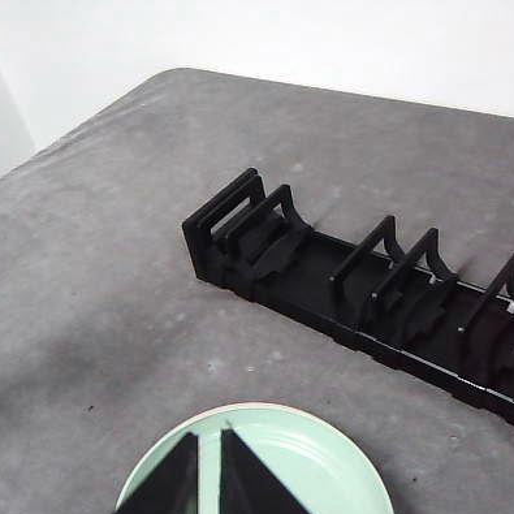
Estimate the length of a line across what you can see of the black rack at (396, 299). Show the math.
Real size: about 12.8 cm
Endpoints: (370, 355), (430, 229)
Size in pixels = sqrt((430 - 370)^2 + (355 - 229)^2) = 140 px
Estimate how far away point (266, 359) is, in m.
0.570
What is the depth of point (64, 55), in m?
1.351
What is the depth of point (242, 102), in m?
0.957
